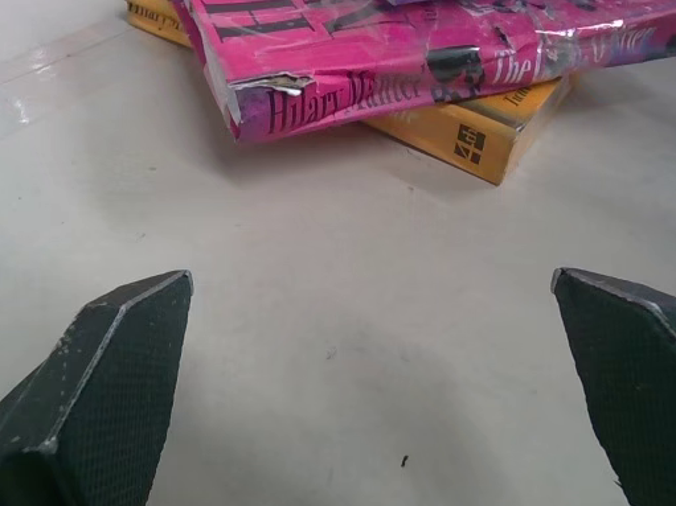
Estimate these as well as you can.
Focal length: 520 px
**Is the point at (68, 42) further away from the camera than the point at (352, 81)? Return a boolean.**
True

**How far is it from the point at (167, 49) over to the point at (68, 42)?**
That's roughly 52 mm.

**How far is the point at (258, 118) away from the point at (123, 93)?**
Somewhere around 105 mm.

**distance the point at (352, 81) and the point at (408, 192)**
Straight line: 49 mm.

